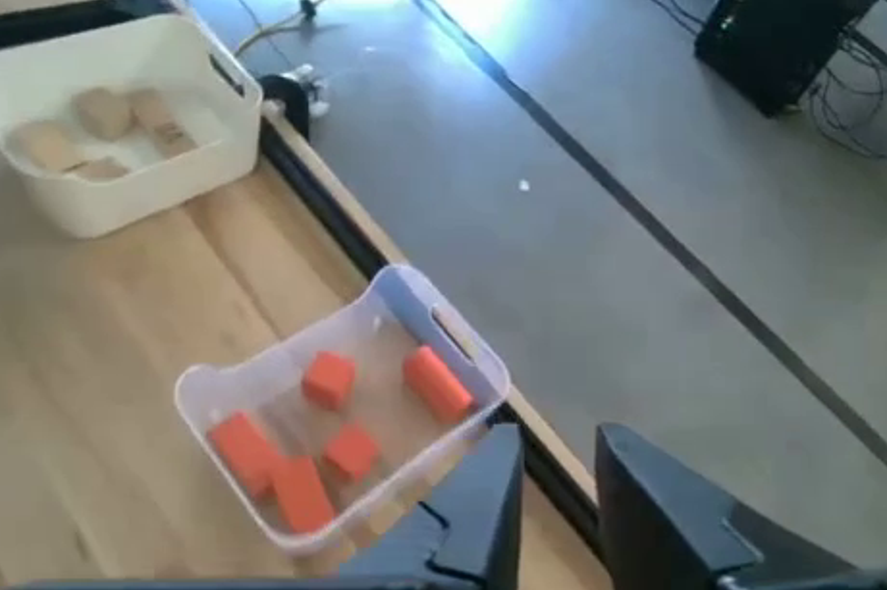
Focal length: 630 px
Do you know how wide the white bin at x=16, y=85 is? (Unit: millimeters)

222

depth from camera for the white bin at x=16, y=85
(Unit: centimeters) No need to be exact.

52

